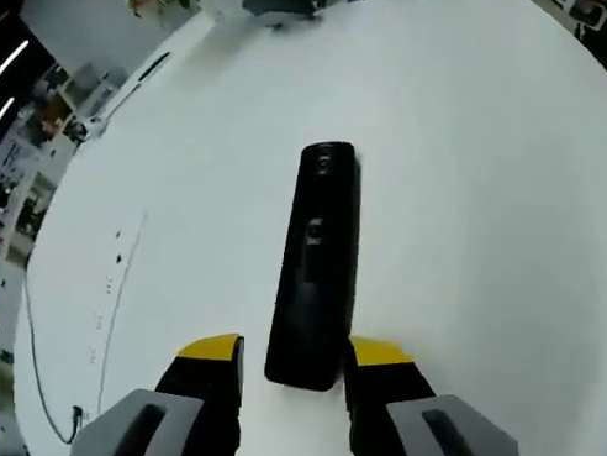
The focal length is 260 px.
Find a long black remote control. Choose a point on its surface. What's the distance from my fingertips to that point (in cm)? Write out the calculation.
Where the fingertips would meet: pixel (292, 306), depth ≈ 12.4 cm
Long black remote control: pixel (312, 318), depth ≈ 12.5 cm
Ahead = object depth − fingertip depth = 12.5 − 12.4 = 0.1 cm
Right of the fingertips ≈ 1.0 cm
Down from the fingertips ≈ 0.7 cm
Straight-line distance = √(ahead² + right² + down²) = √(0.1² + 1.0² + 0.7²) = 1.2 cm
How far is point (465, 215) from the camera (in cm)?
13.5
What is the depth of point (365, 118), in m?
0.200
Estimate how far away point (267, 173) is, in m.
0.208
